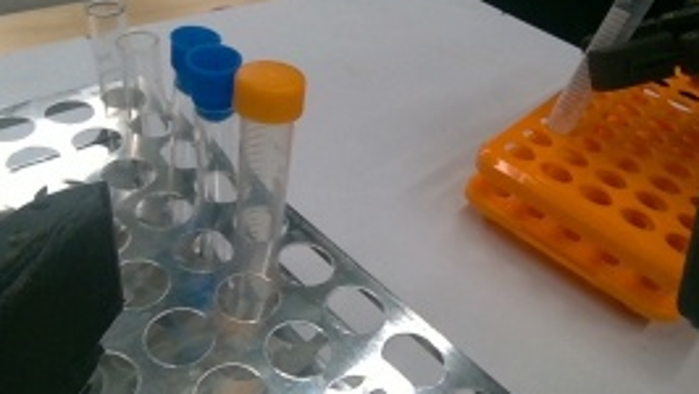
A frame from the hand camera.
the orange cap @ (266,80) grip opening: 1.9 centimeters
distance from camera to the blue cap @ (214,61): 17.6 centimeters
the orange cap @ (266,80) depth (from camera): 16.2 centimeters
